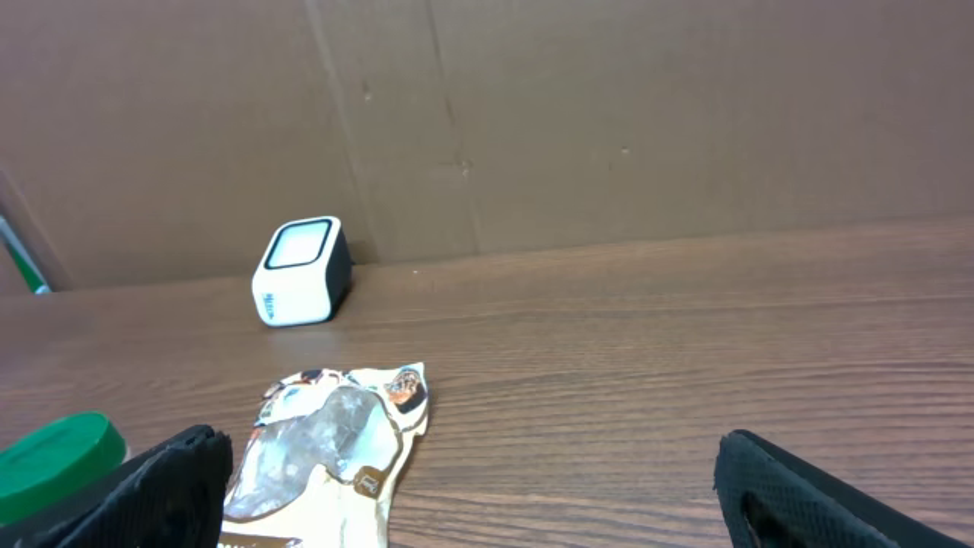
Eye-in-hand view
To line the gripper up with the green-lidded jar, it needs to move 0.24 m to the left.
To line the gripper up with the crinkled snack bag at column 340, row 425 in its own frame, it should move 0.10 m to the left and 0.17 m down.
